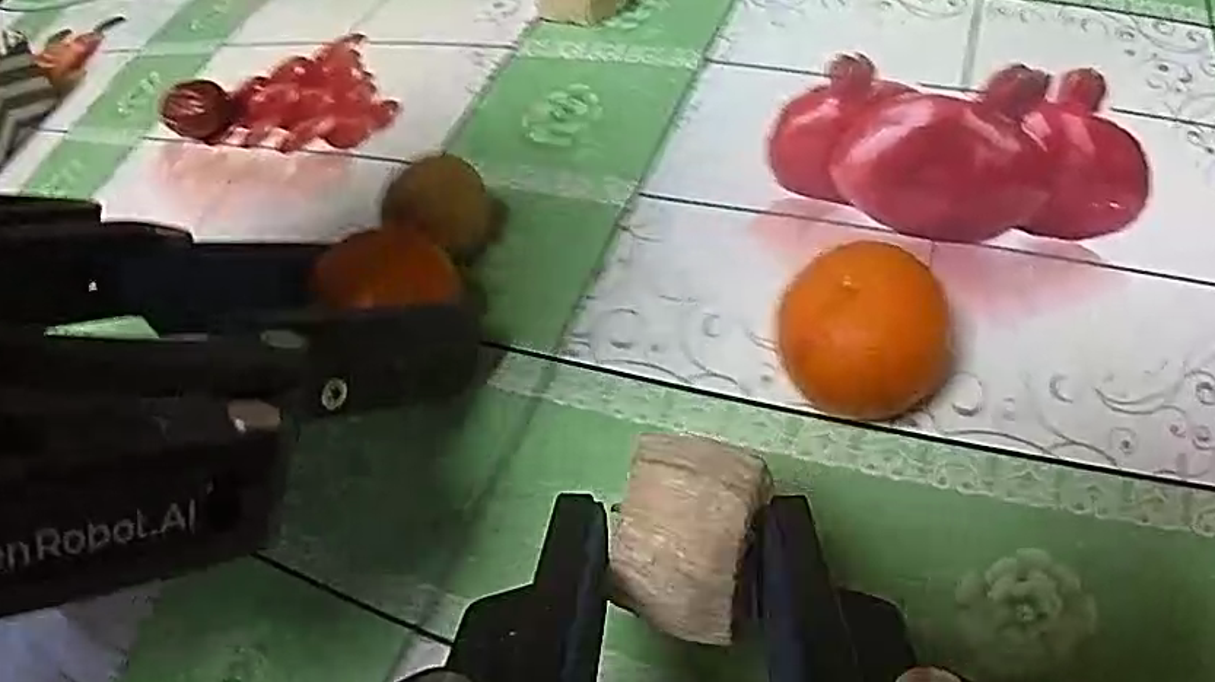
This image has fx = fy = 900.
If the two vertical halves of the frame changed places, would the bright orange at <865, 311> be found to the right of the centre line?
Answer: no
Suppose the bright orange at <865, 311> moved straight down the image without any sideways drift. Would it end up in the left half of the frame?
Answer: no
